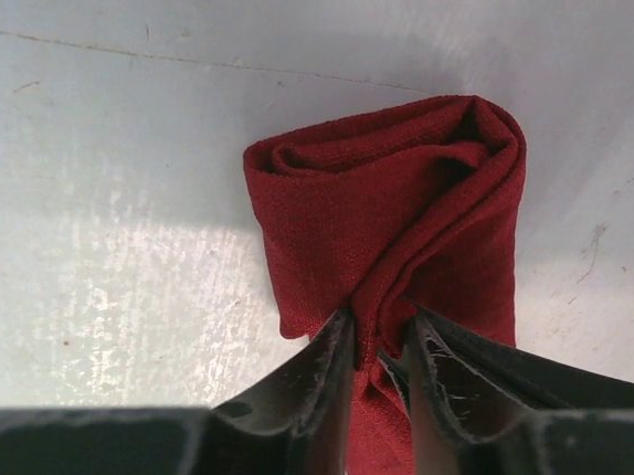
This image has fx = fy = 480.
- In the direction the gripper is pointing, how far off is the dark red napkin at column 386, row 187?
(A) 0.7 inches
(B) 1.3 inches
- A
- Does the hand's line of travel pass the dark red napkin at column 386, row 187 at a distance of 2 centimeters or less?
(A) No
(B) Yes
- A
